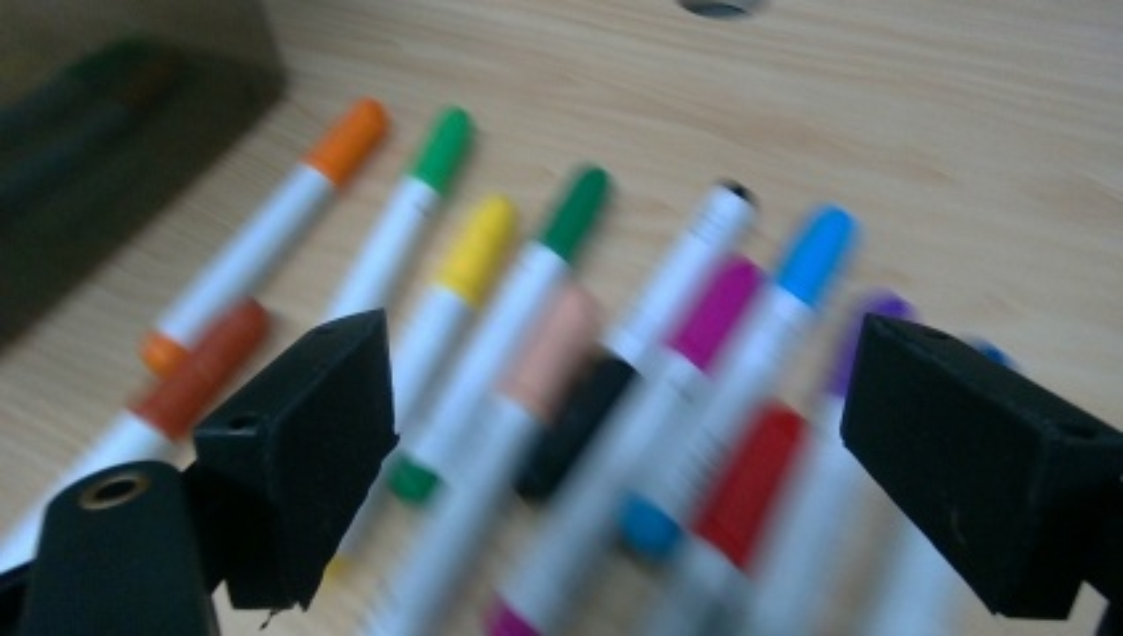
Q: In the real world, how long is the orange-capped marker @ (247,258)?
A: 0.131 metres
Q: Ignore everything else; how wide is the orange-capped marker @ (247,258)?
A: 0.016 metres
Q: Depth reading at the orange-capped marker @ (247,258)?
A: 0.201 metres
